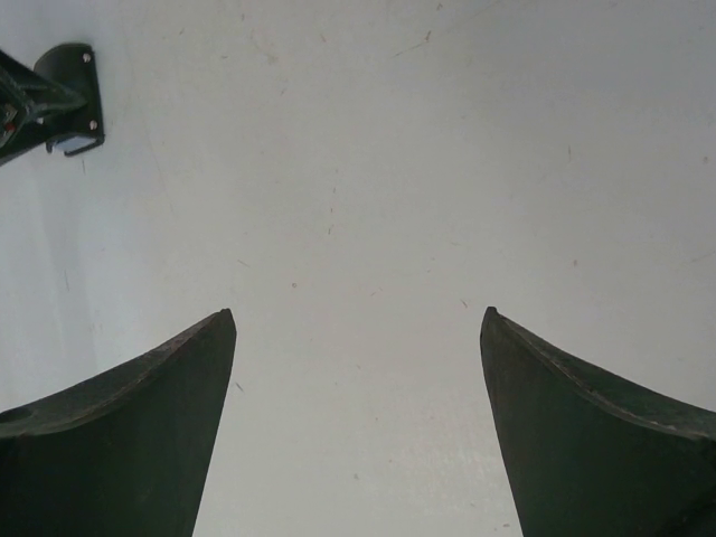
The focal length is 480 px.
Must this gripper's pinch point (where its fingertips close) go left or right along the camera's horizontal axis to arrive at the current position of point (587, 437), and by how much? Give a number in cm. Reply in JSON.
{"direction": "right", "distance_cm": 3.9}

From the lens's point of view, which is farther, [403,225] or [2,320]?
[2,320]

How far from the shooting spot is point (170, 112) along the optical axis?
1.528ft

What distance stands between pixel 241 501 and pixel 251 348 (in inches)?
5.90

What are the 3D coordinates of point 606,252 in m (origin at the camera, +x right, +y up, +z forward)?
(0.149, 0.010, 0.286)

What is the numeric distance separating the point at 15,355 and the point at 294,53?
0.56 metres

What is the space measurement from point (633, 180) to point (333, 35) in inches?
9.40

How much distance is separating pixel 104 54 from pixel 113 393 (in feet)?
1.78

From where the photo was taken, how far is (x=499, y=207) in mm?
316

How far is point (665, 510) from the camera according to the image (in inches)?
2.39

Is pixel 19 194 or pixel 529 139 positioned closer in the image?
pixel 529 139

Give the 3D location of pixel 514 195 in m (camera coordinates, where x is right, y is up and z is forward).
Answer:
(0.101, 0.047, 0.311)

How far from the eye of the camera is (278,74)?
1.308ft

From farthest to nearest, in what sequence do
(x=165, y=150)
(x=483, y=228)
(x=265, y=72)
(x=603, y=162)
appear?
(x=165, y=150) → (x=265, y=72) → (x=483, y=228) → (x=603, y=162)

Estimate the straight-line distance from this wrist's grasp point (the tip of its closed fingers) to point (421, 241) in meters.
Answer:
0.20

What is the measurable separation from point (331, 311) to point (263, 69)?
0.21m

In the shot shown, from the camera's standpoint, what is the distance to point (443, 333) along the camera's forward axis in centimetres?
34.1

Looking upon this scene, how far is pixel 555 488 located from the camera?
93 millimetres

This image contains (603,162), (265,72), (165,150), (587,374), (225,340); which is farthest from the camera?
(165,150)

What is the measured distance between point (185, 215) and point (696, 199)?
406 mm

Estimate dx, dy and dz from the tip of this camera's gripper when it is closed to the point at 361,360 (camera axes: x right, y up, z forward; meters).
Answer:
(0.004, -0.055, 0.226)

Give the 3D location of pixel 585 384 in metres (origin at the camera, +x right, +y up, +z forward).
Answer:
(0.043, -0.022, 0.090)

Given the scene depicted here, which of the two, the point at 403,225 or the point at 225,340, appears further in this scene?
the point at 403,225

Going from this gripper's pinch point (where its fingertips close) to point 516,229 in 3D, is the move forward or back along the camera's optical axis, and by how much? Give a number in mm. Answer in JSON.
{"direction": "forward", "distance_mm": 162}

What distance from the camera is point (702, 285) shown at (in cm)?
26.3

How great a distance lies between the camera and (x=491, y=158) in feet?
1.04

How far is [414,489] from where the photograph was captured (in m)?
0.36
